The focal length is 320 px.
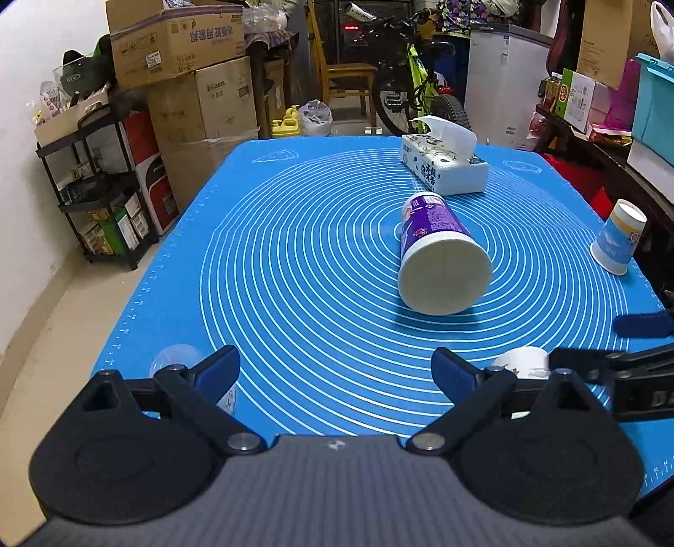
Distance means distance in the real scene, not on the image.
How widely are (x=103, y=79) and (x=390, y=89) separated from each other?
141.7cm

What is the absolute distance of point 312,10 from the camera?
57.29 inches

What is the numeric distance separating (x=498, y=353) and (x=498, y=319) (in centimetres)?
4.0

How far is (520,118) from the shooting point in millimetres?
1237

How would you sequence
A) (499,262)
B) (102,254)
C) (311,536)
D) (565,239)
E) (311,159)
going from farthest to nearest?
(102,254), (311,159), (565,239), (499,262), (311,536)

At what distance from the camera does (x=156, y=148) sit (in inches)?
39.07

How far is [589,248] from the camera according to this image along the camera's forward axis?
13.40 inches

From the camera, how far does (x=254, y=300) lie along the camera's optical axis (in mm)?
297

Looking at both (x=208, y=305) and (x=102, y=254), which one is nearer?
(x=208, y=305)

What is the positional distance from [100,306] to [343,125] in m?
1.93

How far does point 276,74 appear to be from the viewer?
145.0cm

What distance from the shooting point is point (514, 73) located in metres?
1.09

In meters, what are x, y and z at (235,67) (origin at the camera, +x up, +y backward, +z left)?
(0.779, -0.953, 0.386)

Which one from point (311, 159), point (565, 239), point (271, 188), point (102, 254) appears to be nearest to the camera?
point (565, 239)

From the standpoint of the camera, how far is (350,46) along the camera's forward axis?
243.7 centimetres

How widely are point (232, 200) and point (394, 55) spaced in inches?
55.84

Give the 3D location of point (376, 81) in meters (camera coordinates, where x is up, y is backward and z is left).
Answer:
(1.151, -1.616, -0.230)

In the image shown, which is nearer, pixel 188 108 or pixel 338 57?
pixel 188 108

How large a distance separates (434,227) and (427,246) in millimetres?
24

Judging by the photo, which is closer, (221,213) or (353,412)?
(353,412)

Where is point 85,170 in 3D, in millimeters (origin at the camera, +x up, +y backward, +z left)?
(383, -832, 929)

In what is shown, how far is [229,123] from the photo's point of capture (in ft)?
3.35

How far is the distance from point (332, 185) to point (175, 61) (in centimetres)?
71.3
